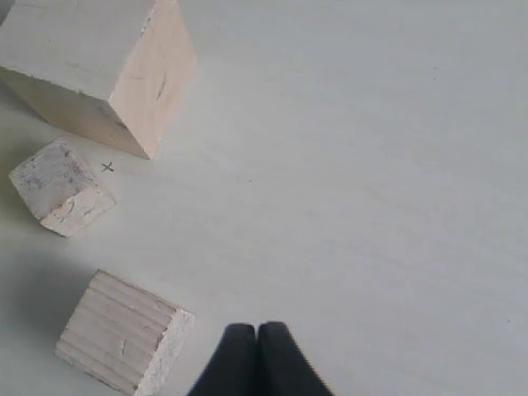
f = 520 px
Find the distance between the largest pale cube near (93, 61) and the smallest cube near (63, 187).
About 0.075 m.
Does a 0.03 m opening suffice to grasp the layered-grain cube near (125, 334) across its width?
No.
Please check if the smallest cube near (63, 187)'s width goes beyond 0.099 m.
No.
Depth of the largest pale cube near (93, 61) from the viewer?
About 0.280 m.
